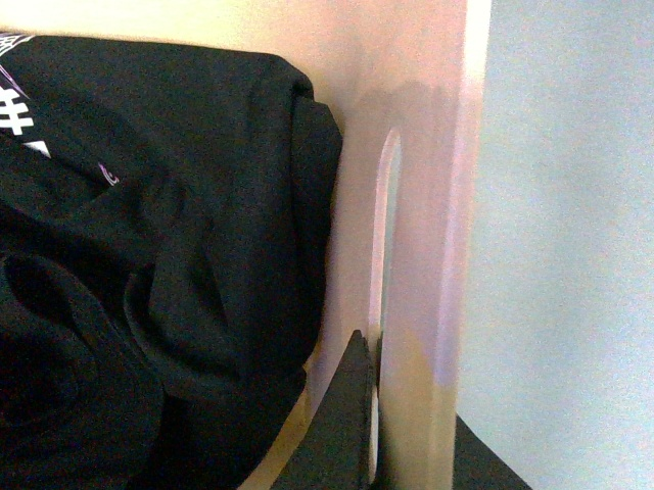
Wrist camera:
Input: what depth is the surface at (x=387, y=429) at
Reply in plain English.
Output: Somewhere near 7.8 cm.
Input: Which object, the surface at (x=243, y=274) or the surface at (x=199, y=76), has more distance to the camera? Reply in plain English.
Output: The surface at (x=199, y=76) lies farther out.
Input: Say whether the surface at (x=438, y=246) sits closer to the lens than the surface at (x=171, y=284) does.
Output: yes
